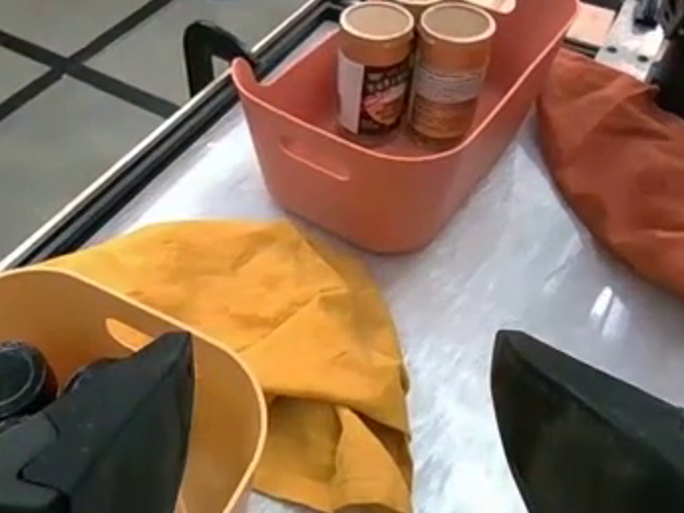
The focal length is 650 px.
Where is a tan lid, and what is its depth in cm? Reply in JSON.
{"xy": [456, 20], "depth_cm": 51.3}
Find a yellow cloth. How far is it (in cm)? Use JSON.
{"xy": [239, 277], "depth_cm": 45.0}
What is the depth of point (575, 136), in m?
0.552
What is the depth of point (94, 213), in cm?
52.5
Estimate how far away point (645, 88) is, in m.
0.565
